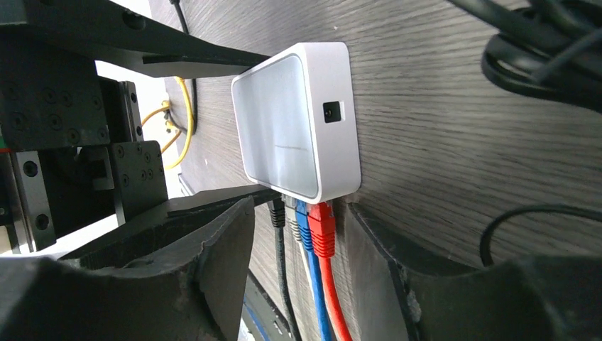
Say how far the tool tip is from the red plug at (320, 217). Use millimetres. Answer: ~14 mm.
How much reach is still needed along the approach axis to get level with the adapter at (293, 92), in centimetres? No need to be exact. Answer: ~3 cm.
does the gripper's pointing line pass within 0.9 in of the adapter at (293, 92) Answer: No.
